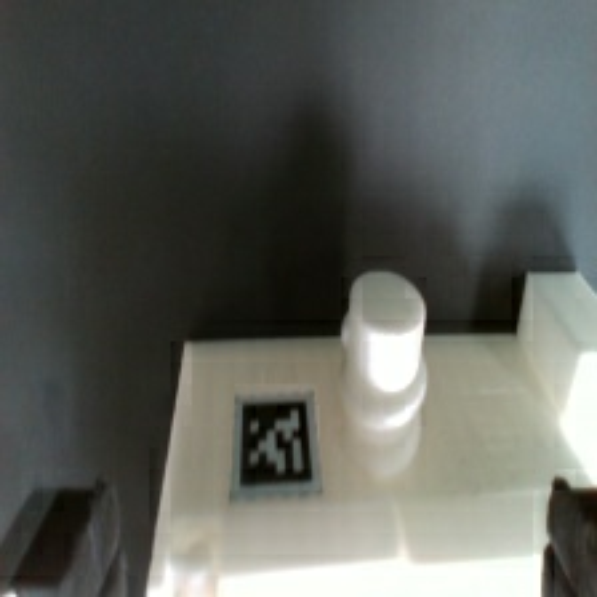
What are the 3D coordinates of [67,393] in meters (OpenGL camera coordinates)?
(-0.081, -0.019, -0.147)

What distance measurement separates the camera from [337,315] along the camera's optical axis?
148 millimetres

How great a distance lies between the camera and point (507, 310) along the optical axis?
154 mm

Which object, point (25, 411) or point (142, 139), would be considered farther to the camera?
point (25, 411)

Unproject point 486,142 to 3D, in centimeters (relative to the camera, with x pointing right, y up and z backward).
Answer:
(5.9, 2.7, -13.5)

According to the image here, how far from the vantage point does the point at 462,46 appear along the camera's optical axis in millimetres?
126

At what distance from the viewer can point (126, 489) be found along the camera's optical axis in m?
0.160

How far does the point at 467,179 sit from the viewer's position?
0.453 feet

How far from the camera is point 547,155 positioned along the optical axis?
13.8cm

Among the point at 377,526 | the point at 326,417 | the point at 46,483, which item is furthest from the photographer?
the point at 46,483

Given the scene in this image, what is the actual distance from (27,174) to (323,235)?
90mm

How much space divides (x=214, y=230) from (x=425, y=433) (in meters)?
0.074

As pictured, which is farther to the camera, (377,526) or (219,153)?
(219,153)

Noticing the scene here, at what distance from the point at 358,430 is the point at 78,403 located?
100 mm

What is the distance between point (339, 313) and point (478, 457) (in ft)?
0.167

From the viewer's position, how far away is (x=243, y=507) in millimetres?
107

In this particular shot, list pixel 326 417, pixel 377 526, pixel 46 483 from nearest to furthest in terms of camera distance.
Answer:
pixel 377 526 < pixel 326 417 < pixel 46 483

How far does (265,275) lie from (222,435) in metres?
0.035

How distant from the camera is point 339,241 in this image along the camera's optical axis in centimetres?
14.0

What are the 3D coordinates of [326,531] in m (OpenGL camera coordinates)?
(0.006, -0.033, -0.104)

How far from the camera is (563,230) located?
0.481 feet

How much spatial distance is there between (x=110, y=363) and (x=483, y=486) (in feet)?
0.394
